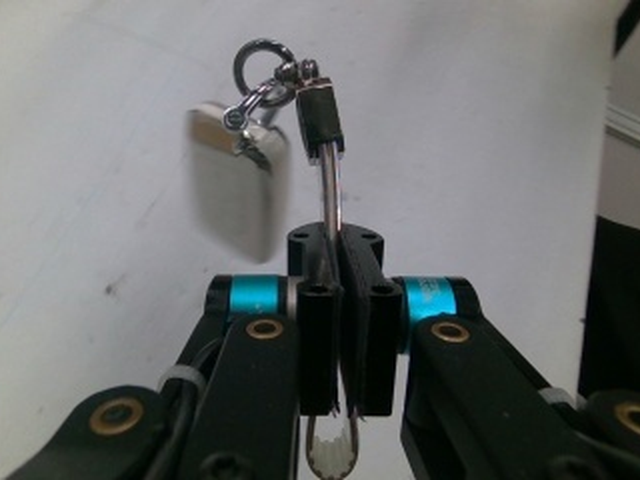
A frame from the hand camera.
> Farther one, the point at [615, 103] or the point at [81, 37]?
the point at [615, 103]
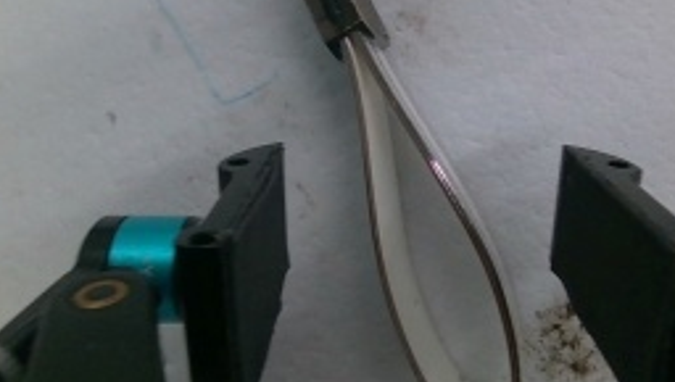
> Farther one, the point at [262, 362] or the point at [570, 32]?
the point at [570, 32]
